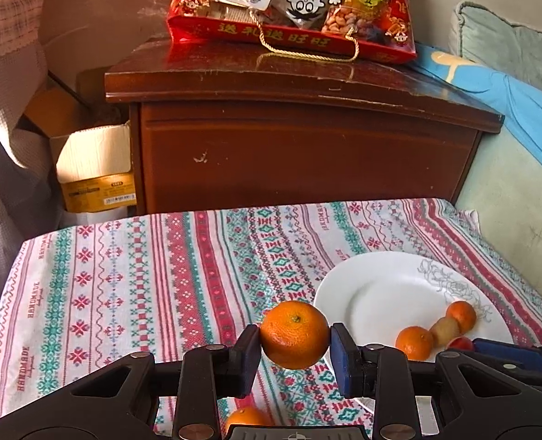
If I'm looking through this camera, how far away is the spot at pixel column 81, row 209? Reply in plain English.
From where the picture was taken, the spot at pixel column 81, row 209 is about 0.489m away.
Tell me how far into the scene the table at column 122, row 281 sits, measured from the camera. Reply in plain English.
Relative to the camera, the table at column 122, row 281 sits at a depth of 0.296m.
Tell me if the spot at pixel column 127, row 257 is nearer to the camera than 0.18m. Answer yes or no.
no
